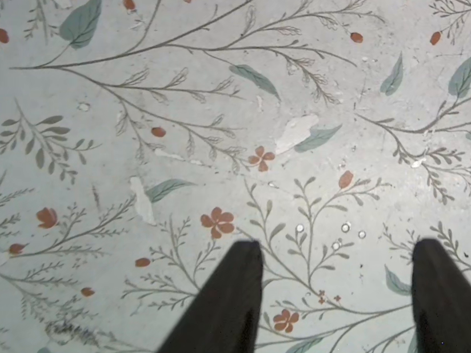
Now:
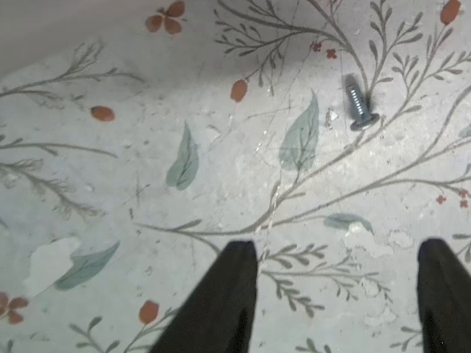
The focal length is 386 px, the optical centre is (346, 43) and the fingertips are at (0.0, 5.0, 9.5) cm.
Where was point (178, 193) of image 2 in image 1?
[385, 97]
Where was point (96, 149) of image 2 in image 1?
[346, 59]
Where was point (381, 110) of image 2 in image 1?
out of view
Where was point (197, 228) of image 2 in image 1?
[390, 124]
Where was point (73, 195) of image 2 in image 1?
[325, 87]
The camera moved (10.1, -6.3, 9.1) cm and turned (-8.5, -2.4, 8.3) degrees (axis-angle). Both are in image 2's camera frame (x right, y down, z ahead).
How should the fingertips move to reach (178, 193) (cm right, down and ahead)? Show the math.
Same point in image 1: (385, 97)
Lens distortion: small
Without the rotation = (385, 97) rotated by (8.5, 2.4, -8.3) degrees = (404, 32)
Shift in x = 404 − 178 = 226 px
Pixels from centre = 404 − 346 = 58 px
Depth = (focal length × move right − pixels from centre × move ahead) / shift = (386 × 10.1 − 58 × 9.1) / 226 = (3898.6 − 527.8) / 226 = 3370.8 / 226 = 14.9 cm
Right of the camera ≈ -6.5 cm
Down from the camera ≈ 5.4 cm
From the fingertips = (right, down, depth) − fingertips = (-6.5, 5.4, 14.9) − (0.0, 5.0, 9.5) = (-6.5, 0.4, 5.4) cm
Between the fingers? no
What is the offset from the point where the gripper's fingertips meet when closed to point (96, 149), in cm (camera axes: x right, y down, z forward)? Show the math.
Same point in image 1: (346, 59)
Lens distortion: small
Without the rotation = (346, 59) rotated by (8.5, 2.4, -8.3) degrees = (360, 0)
Shift in x = 360 − 96 = 264 px
Pixels from centre = 360 − 346 = 14 px
Depth = (focal length × move right − pixels from centre × move ahead) / shift = (386 × 10.1 − 14 × 9.1) / 264 = (3898.6 − 127.4) / 264 = 3771.2 / 264 = 14.3 cm
Right of the camera ≈ -9.3 cm
Down from the camera ≈ 3.7 cm
From the fingertips = (right, down, depth) − fingertips = (-9.3, 3.7, 14.3) − (0.0, 5.0, 9.5) = (-9.3, -1.3, 4.8) cm
Between the fingers? no
